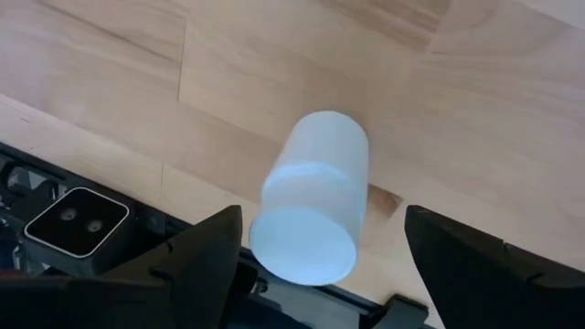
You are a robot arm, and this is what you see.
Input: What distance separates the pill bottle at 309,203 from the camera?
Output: The camera is 0.090 meters from the pill bottle at 309,203.
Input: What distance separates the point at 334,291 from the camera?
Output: The camera is 0.223 meters from the point at 334,291.
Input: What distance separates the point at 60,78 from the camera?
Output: The camera is 0.173 meters from the point at 60,78.
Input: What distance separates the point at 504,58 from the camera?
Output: The camera is 0.112 meters from the point at 504,58.
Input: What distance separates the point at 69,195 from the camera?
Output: The camera is 0.192 meters from the point at 69,195.
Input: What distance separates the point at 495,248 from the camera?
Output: The camera is 0.070 meters from the point at 495,248.
